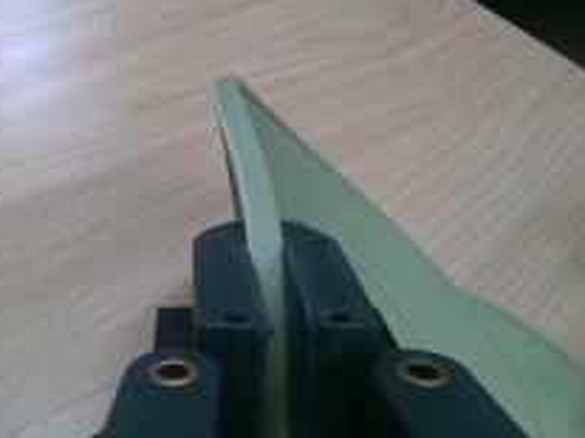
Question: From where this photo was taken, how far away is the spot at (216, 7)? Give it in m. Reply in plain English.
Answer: The distance between the lens and the spot at (216, 7) is 0.334m.

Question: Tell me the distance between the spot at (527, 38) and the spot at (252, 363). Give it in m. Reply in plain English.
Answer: The spot at (527, 38) and the spot at (252, 363) sit about 0.398m from each other.

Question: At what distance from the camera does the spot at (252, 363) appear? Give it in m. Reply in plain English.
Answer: The spot at (252, 363) lies at roughly 0.078m from the camera.

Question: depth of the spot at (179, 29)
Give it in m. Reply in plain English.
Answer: The spot at (179, 29) appears at a camera distance of 0.310m.

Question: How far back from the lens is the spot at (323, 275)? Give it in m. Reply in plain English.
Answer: The depth at the spot at (323, 275) is 0.092m.

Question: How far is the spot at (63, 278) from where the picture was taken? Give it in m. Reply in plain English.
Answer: The spot at (63, 278) lies at roughly 0.192m from the camera.

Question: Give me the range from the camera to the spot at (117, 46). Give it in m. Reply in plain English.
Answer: In camera coordinates, the spot at (117, 46) has a depth of 0.284m.

